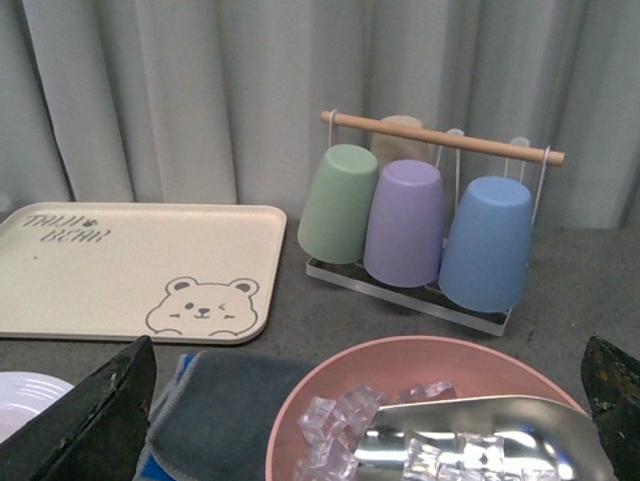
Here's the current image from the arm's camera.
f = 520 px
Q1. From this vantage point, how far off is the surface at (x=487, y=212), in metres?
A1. Close to 0.443 m.

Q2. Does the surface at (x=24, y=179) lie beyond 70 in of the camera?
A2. No

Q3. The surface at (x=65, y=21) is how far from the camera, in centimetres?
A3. About 58.8 cm.

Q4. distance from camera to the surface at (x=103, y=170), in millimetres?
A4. Somewhere near 711 mm.

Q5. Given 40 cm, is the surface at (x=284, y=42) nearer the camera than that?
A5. No

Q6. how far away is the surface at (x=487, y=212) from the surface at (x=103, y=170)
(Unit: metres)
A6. 0.521 m or so.

